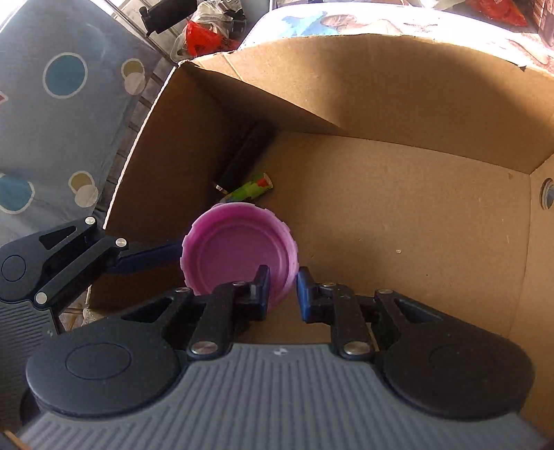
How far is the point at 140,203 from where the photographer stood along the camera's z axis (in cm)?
19.2

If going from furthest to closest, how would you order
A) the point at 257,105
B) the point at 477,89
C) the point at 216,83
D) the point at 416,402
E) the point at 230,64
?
the point at 257,105 → the point at 216,83 → the point at 230,64 → the point at 477,89 → the point at 416,402

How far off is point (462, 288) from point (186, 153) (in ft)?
0.872

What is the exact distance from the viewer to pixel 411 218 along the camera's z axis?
194 millimetres

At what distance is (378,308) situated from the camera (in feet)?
0.276

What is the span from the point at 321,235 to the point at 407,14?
333 millimetres

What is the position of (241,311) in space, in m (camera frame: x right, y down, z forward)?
(-0.015, 0.038, 0.093)

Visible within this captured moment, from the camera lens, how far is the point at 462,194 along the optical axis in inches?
7.05

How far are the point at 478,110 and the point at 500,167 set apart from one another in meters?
0.073

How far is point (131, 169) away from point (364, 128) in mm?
200

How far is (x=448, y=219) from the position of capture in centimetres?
18.0

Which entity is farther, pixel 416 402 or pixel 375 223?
pixel 375 223

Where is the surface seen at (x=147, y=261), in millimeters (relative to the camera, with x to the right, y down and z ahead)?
(-88, 32, 152)

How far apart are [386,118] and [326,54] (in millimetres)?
76

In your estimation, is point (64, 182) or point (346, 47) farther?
point (64, 182)

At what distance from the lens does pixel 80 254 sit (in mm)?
132

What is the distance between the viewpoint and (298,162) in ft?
0.819

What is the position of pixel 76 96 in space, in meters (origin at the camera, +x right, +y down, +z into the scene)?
(-0.915, -0.518, 0.793)

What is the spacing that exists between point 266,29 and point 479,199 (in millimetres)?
383

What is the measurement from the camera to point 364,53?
0.138m

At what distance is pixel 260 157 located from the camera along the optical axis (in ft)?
0.878

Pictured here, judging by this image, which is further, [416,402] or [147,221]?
[147,221]

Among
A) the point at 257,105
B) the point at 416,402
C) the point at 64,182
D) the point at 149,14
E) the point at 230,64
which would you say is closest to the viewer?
the point at 416,402
